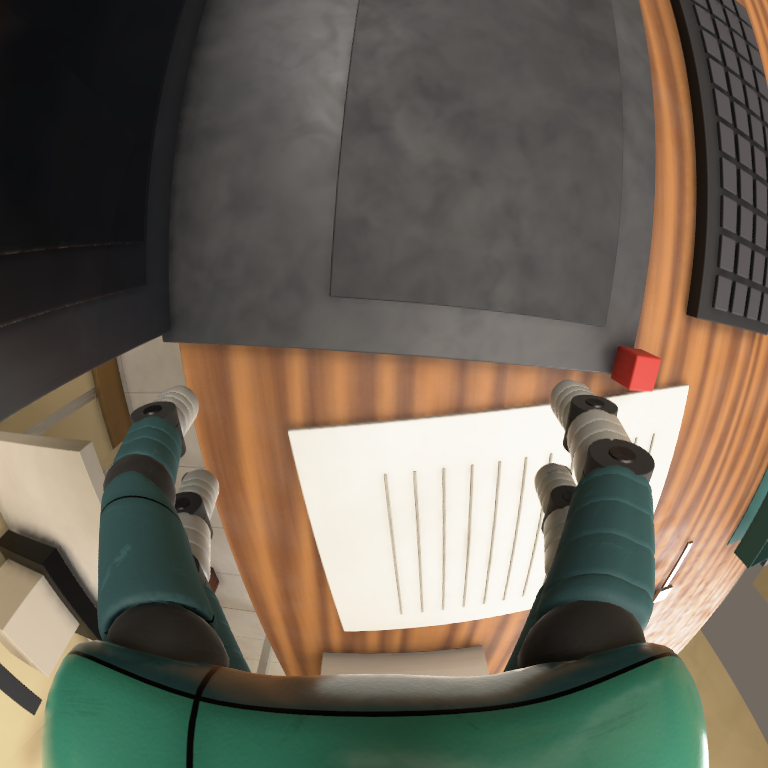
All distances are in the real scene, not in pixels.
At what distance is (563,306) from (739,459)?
1.392 feet

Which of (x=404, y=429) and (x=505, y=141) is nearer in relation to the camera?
(x=505, y=141)

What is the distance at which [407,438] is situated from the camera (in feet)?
1.002

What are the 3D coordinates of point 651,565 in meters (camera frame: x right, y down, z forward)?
(0.043, 0.029, 0.043)

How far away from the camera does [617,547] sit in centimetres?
4.6

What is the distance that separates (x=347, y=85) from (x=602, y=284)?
0.242 m

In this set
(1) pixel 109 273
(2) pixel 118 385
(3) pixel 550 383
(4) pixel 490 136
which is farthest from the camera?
(2) pixel 118 385

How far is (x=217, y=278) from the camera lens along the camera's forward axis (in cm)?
24.5

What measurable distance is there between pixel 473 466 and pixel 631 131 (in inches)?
12.95

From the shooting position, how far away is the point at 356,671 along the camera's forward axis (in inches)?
16.04

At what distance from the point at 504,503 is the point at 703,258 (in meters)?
0.315

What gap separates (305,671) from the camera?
0.466 m

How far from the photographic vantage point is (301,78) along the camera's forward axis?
7.64 inches

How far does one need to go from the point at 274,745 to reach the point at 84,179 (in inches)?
8.68

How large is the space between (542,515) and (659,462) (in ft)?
0.510

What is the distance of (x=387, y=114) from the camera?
0.671 ft

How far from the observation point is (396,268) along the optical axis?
0.243 metres

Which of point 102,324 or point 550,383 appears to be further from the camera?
point 550,383

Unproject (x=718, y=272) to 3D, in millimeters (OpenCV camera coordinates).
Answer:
(329, -110, 242)

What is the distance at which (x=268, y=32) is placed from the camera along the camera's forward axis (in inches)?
6.94

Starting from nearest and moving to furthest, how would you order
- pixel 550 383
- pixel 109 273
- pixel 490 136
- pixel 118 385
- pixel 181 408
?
1. pixel 181 408
2. pixel 109 273
3. pixel 490 136
4. pixel 550 383
5. pixel 118 385

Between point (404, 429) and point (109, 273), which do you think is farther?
point (404, 429)

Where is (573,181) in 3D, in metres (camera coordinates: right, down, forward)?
(0.142, -0.151, 0.220)
